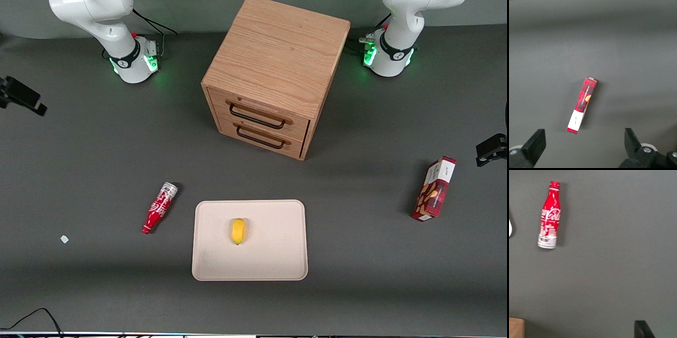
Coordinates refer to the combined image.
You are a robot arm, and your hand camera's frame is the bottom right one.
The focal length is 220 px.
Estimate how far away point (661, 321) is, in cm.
67.5
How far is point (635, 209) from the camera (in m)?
0.620
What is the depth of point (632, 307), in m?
0.672
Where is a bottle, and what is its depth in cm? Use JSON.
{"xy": [549, 216], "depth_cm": 59.7}
